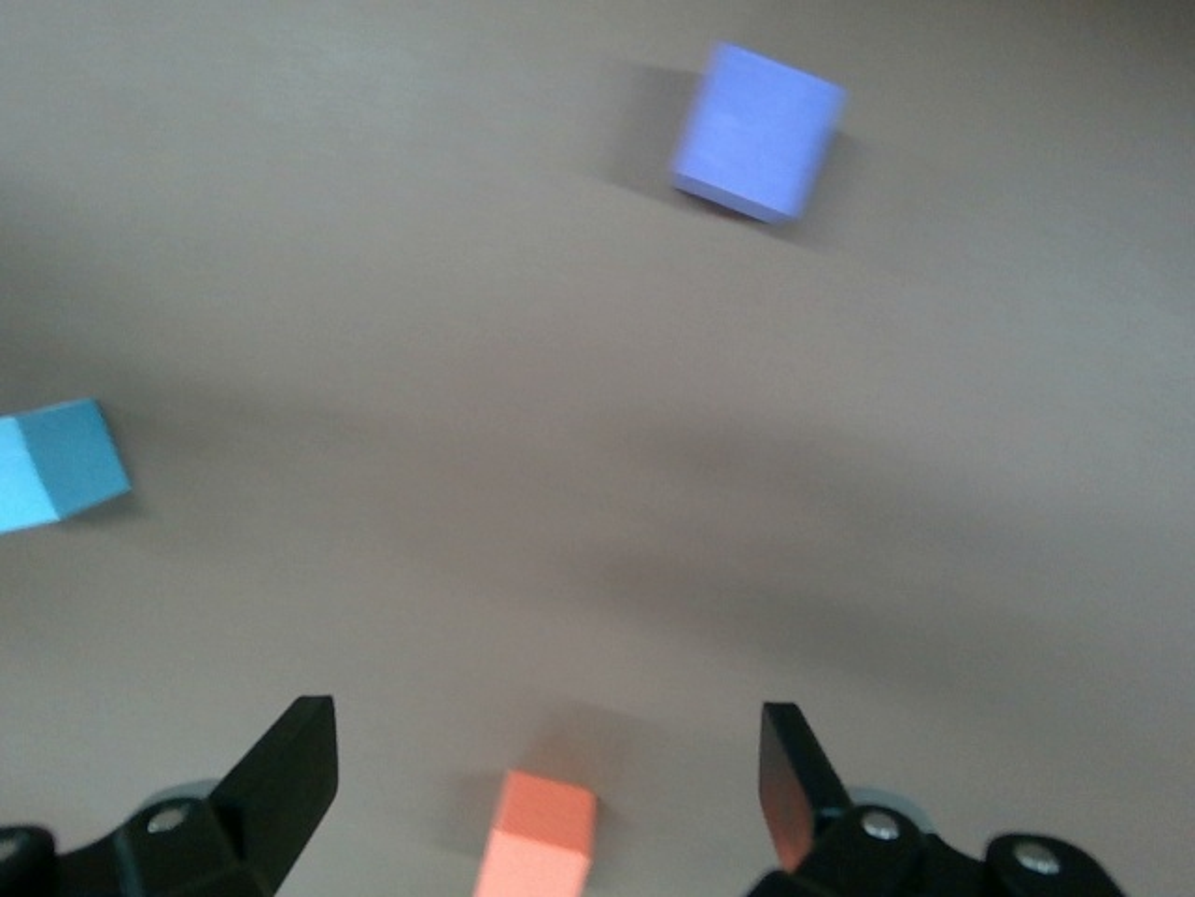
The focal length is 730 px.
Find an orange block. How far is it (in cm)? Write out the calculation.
Pixel: (542, 832)
Edge pixels: (491, 832), (590, 857)
Apparent size = sqrt((590 - 491)^2 + (857 - 832)^2) = 102 px
Physical size ≈ 6.4 cm
Depth = focal length * physical size / apparent size = 730 * 6.4 / 102 = 45.8 cm
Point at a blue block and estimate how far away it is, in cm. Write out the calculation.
Pixel: (60, 466)
Edge pixels: (42, 410), (67, 516)
Apparent size = sqrt((67 - 42)^2 + (516 - 410)^2) = 109 px
Physical size ≈ 6.2 cm
Depth = focal length * physical size / apparent size = 730 * 6.2 / 109 = 41.5 cm
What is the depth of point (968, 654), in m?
0.463
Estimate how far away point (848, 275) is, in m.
0.407
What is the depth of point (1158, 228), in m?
0.395
